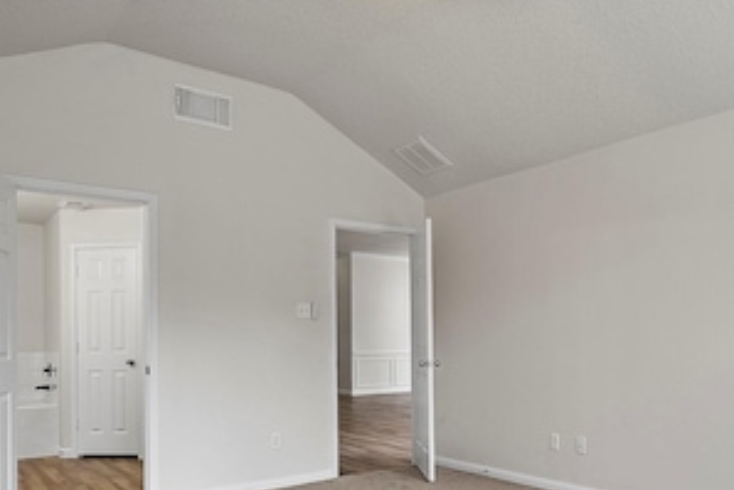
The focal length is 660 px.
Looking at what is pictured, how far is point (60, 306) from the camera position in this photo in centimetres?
690

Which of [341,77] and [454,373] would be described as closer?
[341,77]

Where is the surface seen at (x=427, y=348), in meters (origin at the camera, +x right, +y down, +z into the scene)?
(0.50, 0.84, 5.24)

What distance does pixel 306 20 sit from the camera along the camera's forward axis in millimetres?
4128

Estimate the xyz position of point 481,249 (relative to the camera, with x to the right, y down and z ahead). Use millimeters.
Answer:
(971, 56, 5461)

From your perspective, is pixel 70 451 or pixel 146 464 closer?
pixel 146 464

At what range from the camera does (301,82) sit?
5038mm

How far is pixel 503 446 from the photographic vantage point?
16.6 ft

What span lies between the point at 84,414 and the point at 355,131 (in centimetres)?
384

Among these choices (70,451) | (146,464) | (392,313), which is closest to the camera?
(146,464)

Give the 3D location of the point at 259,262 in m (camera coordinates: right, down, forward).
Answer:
(-0.76, 0.16, 5.10)

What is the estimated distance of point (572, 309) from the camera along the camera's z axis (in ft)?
15.1

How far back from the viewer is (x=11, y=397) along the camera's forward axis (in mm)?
4131

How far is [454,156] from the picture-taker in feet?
17.2

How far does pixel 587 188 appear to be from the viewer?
15.0 ft

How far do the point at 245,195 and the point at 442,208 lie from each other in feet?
5.73

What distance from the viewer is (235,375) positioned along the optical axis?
4.89 meters

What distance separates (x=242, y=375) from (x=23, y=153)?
1.93m

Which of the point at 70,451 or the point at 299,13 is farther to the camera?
the point at 70,451

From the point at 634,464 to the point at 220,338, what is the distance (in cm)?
299

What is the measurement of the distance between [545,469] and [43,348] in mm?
5114

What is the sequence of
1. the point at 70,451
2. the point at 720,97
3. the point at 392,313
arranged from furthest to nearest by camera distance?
the point at 392,313
the point at 70,451
the point at 720,97

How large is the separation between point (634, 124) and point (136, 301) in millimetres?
4897
